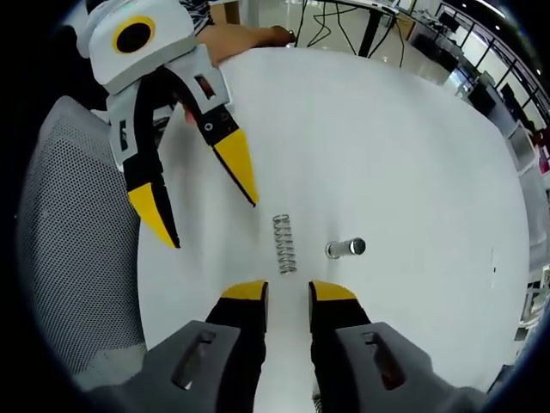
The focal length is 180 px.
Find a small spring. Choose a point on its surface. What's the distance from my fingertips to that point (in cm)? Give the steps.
Where the fingertips would meet: pixel (286, 287), depth ≈ 12.5 cm
Small spring: pixel (281, 221), depth ≈ 17.0 cm
Ahead = object depth - fingertip depth = 17.0 - 12.5 = 4.5 cm
Right of the fingertips ≈ -0.4 cm
Down from the fingertips ≈ -4.6 cm
Total distance = sqrt(ahead^2 + right^2 + down^2) = sqrt(4.5^2 + (-0.4)^2 + (-4.6)^2) = 6.4 cm
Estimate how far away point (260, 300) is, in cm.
8.4
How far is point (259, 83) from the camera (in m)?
0.232
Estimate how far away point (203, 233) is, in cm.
16.6
